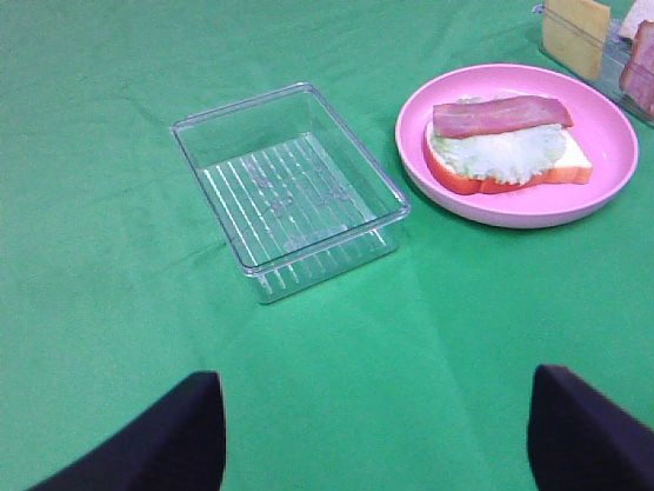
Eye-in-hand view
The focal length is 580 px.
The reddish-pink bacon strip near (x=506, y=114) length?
125 mm
